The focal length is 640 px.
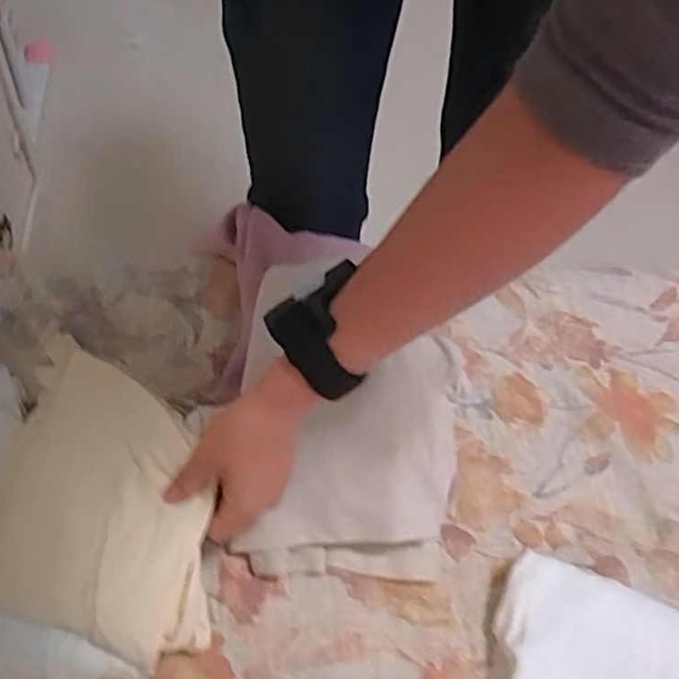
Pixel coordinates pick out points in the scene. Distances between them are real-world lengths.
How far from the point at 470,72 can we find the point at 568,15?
45.0cm

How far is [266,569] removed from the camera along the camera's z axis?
19.18 inches

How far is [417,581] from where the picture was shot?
513 mm

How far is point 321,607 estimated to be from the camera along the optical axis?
49.3 cm

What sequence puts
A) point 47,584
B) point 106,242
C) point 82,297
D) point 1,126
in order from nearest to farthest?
1. point 47,584
2. point 82,297
3. point 1,126
4. point 106,242

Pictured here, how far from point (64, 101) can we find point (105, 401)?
1.97 meters

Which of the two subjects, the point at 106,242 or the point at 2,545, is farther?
the point at 106,242

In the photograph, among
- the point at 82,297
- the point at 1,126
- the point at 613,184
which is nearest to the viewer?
the point at 613,184

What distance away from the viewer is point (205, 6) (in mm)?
2535

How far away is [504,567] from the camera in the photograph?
54.3cm

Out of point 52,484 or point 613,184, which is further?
point 52,484

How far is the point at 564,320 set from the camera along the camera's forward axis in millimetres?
683

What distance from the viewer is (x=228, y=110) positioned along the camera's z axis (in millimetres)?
2629

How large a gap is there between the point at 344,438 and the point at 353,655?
173 mm

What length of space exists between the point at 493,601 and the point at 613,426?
20.4cm

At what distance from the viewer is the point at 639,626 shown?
1.657ft

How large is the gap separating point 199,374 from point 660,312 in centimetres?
45.4

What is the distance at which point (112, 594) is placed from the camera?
0.41 metres

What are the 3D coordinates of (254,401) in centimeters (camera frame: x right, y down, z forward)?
(-5.4, 4.0, 40.2)

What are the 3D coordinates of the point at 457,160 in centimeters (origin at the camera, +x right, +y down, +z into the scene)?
(5.7, -8.8, 36.9)

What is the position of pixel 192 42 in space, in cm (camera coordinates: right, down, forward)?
(-56.2, -106.8, 252.6)

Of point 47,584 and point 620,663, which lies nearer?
point 47,584

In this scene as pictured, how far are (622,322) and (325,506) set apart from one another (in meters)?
0.37
